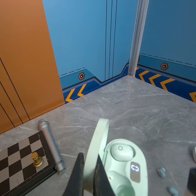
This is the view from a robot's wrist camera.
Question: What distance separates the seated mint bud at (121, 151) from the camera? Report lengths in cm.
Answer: 10.5 cm

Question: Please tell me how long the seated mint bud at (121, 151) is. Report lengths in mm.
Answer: 21 mm

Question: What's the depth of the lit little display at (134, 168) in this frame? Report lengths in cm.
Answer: 9.6 cm

